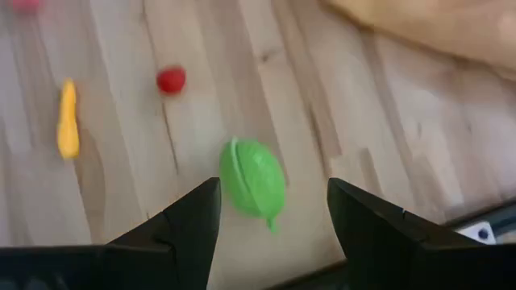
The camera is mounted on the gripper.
Operator: please estimate depth for the green fruit seen at <251, 179>
Measure in centimetres. Tell me briefly.
Robot: I'd estimate 20.2 cm.
Operator: The green fruit seen at <251, 179>, left or right of the fingertips, and how much, in centimetres? Tell me briefly.
Robot: From here, 1.4 cm left.
